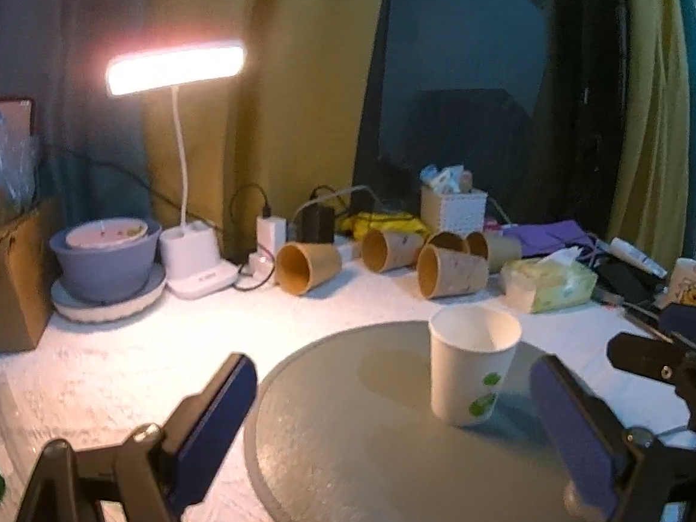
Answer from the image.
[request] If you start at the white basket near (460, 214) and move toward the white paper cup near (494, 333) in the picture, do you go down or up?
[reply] down
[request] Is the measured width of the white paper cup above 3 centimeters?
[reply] yes
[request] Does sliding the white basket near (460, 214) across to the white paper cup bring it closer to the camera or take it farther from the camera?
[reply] closer
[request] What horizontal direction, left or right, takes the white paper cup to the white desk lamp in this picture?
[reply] left
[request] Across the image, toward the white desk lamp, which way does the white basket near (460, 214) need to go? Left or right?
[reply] left
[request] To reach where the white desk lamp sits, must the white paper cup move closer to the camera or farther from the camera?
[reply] farther
